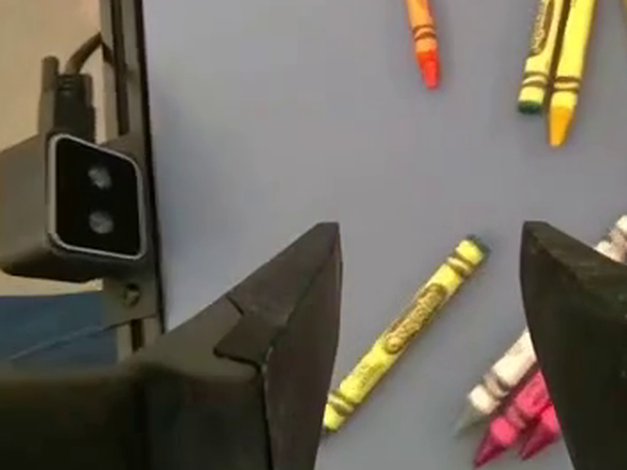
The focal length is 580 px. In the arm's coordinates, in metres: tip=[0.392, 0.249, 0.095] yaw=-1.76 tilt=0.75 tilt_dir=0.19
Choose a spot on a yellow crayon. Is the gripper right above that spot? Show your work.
Yellow crayon: pixel (401, 330)
Spot straight below the gripper: (502, 292)
Error right in the image ≈ -0.032 m
Error up in the image ≈ -0.012 m
Image right, in the arm's axes = (cos(yaw), sin(yaw)) = (cos(-1.76), sin(-1.76)) = (-0.188, -0.982)
Image up, in the arm's axes = (-sin(yaw), cos(yaw)) = (0.982, -0.188)
Move = error right · image right + error up · image up = -0.032 · (-0.188, -0.982) + (-0.012) · (0.982, -0.188) = (-0.006, 0.034) m
New position = tip + move = (0.392, 0.249) + (-0.006, 0.034) = (0.386, 0.283) m
Distance to move = √((-0.006)² + 0.034²) = 0.035 m
Lined up (within 0.02 m)? 0.035 ≥ 0.02, so no
